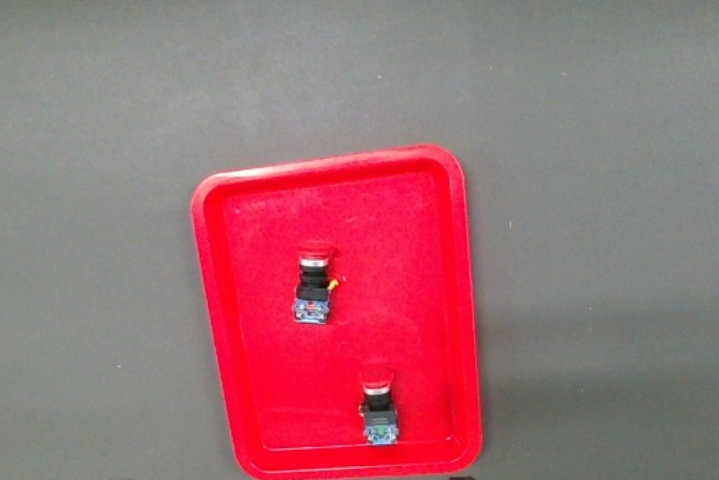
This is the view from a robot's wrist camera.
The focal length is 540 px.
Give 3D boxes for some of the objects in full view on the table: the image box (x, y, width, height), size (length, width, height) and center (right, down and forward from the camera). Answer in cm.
- red plastic tray: [191, 145, 291, 335]; [33.0, 26.4, 2.7]; [-2.0, 8.8, 54.3] cm

